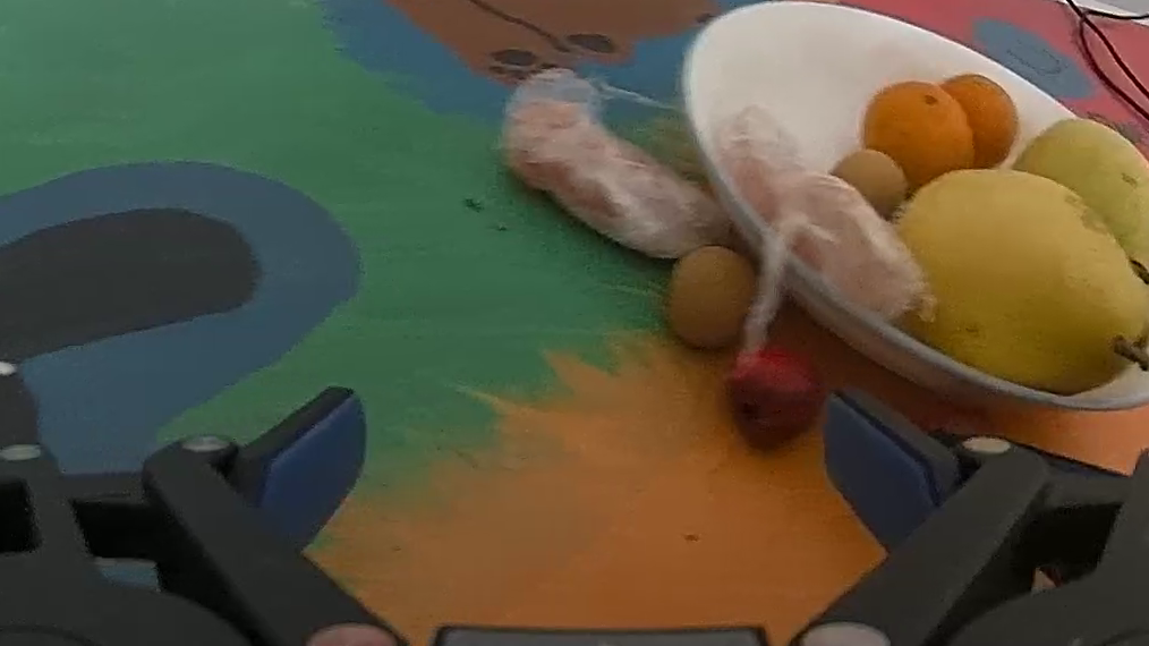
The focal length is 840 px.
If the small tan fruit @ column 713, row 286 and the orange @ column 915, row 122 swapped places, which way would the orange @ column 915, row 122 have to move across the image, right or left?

left

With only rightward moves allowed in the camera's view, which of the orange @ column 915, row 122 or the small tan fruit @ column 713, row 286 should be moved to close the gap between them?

the small tan fruit

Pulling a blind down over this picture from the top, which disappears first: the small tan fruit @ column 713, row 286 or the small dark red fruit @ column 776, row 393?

the small tan fruit

